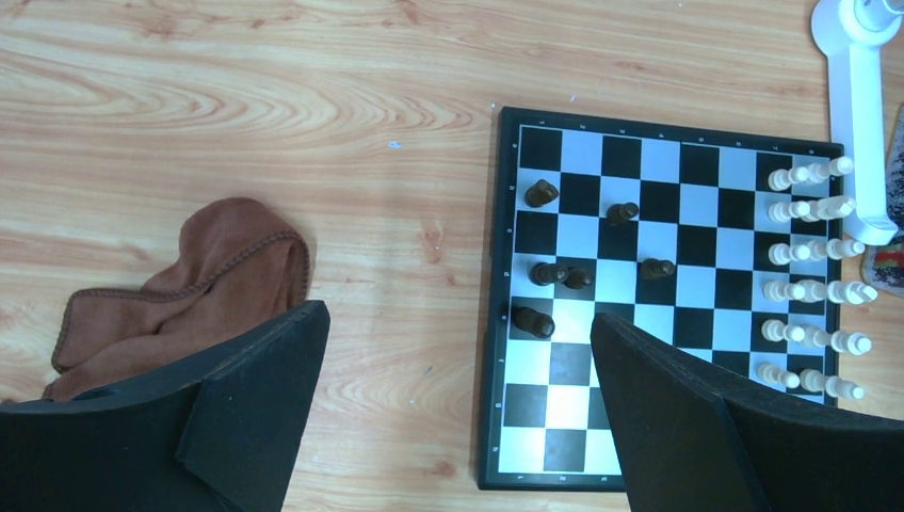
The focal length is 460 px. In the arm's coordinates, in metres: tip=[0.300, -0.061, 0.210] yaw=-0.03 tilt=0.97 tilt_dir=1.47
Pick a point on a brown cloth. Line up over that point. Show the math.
Brown cloth: pixel (237, 280)
Where the gripper would land: (433, 310)
Gap right in the picture ≈ -0.128 m
Gap up in the picture ≈ 0.017 m
Picture right, in the arm's axes = (cos(yaw), sin(yaw)) = (cos(-0.03), sin(-0.03)) = (1.000, -0.030)
Picture up, in the arm's axes = (-sin(yaw), cos(yaw)) = (0.030, 1.000)
Move = gap right × picture right + gap up × picture up = -0.128 × (1.000, -0.030) + 0.017 × (0.030, 1.000) = (-0.127, 0.021) m
New position = tip + move = (0.300, -0.061) + (-0.127, 0.021) = (0.173, -0.040) m
Distance to move = √((-0.127)² + 0.021²) = 0.129 m
Lined up before moving (within 0.02 m)? 0.129 ≥ 0.02, so no
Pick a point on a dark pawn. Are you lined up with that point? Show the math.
Dark pawn: pixel (535, 322)
Where the gripper would land: (433, 310)
Gap right in the picture ≈ 0.063 m
Gap up in the picture ≈ -0.006 m
Picture right, in the arm's axes = (cos(yaw), sin(yaw)) = (cos(-0.03), sin(-0.03)) = (1.000, -0.030)
Picture up, in the arm's axes = (-sin(yaw), cos(yaw)) = (0.030, 1.000)
Move = gap right × picture right + gap up × picture up = 0.063 × (1.000, -0.030) + (-0.006) × (0.030, 1.000) = (0.063, -0.008) m
New position = tip + move = (0.300, -0.061) + (0.063, -0.008) = (0.363, -0.069) m
Distance to move = √(0.063² + (-0.008)²) = 0.064 m
Lined up (within 0.02 m)? 0.064 ≥ 0.02, so no
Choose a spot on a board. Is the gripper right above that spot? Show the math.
Board: pixel (689, 171)
Where the gripper would land: (433, 310)
Gap right in the picture ≈ 0.194 m
Gap up in the picture ≈ 0.111 m
Picture right, in the arm's axes = (cos(yaw), sin(yaw)) = (cos(-0.03), sin(-0.03)) = (1.000, -0.030)
Picture up, in the arm's axes = (-sin(yaw), cos(yaw)) = (0.030, 1.000)
Move = gap right × picture right + gap up × picture up = 0.194 × (1.000, -0.030) + 0.111 × (0.030, 1.000) = (0.197, 0.105) m
New position = tip + move = (0.300, -0.061) + (0.197, 0.105) = (0.497, 0.044) m
Distance to move = √(0.197² + 0.105²) = 0.223 m
Lined up (within 0.02 m)? 0.223 ≥ 0.02, so no
